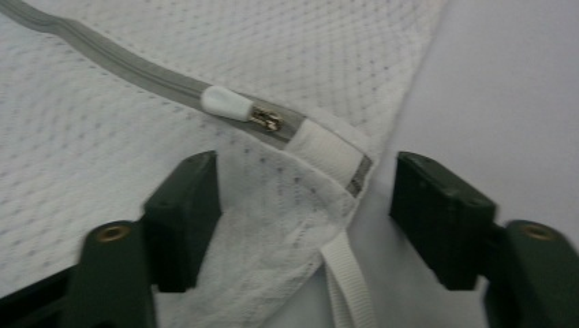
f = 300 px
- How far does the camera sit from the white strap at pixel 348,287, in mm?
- 80 millimeters
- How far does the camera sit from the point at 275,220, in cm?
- 9.1 centimeters
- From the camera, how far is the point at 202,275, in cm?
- 8.5 centimeters
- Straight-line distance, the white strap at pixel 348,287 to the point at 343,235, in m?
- 0.014 meters
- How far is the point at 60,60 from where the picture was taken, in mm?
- 138 millimeters
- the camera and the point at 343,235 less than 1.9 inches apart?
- no
